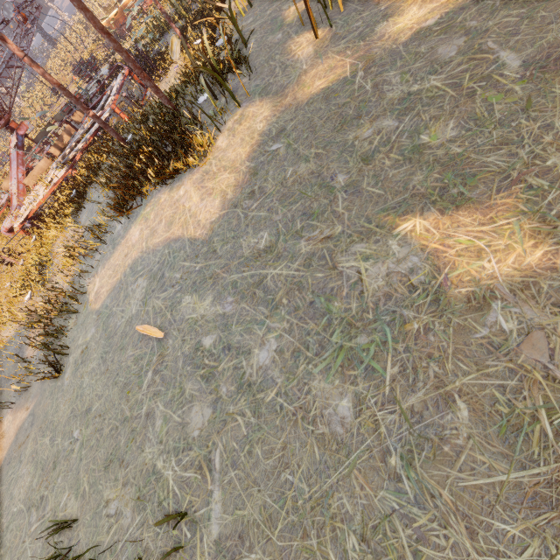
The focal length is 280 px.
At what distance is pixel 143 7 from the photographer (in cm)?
2267

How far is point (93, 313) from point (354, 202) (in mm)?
5136

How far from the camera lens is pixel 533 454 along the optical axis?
154cm

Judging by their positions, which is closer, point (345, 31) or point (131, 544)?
point (131, 544)

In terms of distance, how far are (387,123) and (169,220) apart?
3.73 meters

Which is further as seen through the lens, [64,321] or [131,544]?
[64,321]

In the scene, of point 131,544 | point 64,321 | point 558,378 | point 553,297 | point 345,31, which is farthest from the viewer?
point 64,321

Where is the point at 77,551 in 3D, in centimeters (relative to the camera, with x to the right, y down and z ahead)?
(-212, 285, 294)

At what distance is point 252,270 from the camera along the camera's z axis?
335 centimetres

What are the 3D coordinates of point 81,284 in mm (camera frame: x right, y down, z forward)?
(-4167, 101, 5887)

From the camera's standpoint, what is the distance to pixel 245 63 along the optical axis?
5.64m

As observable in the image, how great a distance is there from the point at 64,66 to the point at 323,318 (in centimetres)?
5493

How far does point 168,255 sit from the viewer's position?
4.55 meters

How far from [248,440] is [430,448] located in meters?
1.43

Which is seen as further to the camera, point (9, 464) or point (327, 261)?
point (9, 464)

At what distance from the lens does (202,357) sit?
10.4 ft

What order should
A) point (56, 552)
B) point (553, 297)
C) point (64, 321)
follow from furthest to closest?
point (64, 321)
point (56, 552)
point (553, 297)

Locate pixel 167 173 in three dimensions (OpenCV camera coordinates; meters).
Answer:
(-2.05, -1.94, 5.12)

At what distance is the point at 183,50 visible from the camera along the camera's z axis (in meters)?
11.6

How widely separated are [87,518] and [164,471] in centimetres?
123

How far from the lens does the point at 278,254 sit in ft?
10.6

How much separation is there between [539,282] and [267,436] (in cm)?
230

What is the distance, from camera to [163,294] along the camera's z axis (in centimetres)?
418
